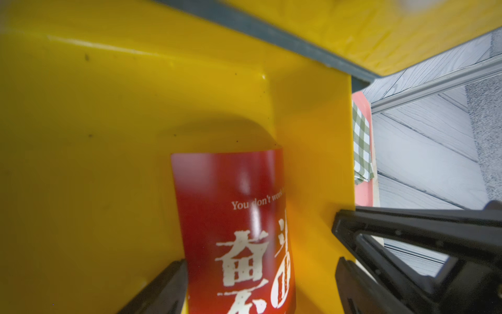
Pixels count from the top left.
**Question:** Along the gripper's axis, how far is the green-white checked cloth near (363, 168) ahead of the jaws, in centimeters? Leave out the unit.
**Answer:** 30.4

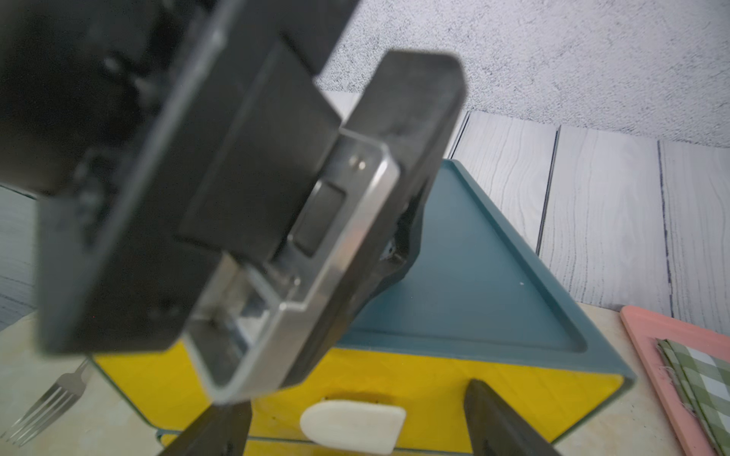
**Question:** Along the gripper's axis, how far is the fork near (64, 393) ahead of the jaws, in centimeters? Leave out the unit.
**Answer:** 9.9

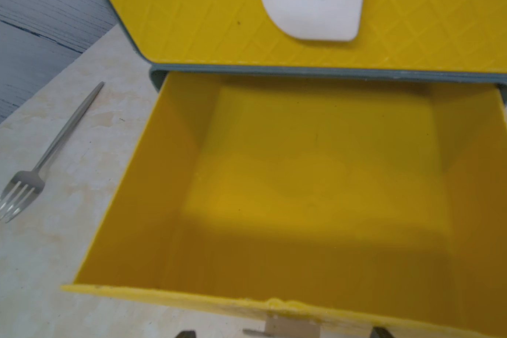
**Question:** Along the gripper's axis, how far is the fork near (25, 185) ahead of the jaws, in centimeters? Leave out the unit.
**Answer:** 19.9

